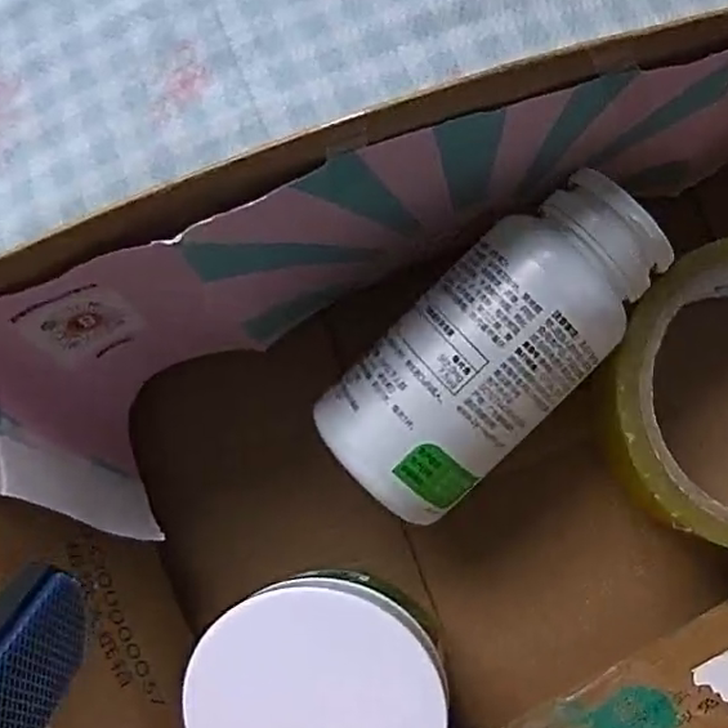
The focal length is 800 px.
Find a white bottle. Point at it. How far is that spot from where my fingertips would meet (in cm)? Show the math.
Where the fingertips would meet: pixel (421, 557), depth ≈ 13.1 cm
White bottle: pixel (532, 308), depth ≈ 21.3 cm
Forward = object depth − fingertip depth = 21.3 − 13.1 = 8.2 cm
Right of the fingertips ≈ 3.0 cm
Down from the fingertips ≈ -4.6 cm
Total distance = √(forward² + right² + down²) = √(8.2² + 3.0² + (-4.6)²) = 9.9 cm
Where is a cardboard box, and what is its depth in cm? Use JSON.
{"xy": [567, 604], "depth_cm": 24.2}
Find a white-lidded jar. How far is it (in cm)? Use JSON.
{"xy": [317, 691], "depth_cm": 18.5}
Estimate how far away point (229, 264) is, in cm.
19.7
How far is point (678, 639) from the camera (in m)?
0.22
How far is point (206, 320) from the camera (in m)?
0.22
